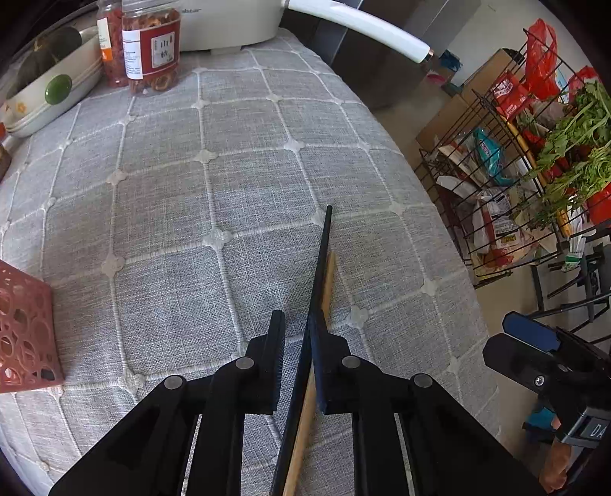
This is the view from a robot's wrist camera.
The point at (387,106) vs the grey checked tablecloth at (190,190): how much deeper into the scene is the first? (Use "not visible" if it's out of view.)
About 70.9 centimetres.

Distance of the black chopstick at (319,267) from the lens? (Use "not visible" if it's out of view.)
About 14.8 centimetres.

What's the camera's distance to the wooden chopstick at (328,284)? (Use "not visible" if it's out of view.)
About 14.4 centimetres.

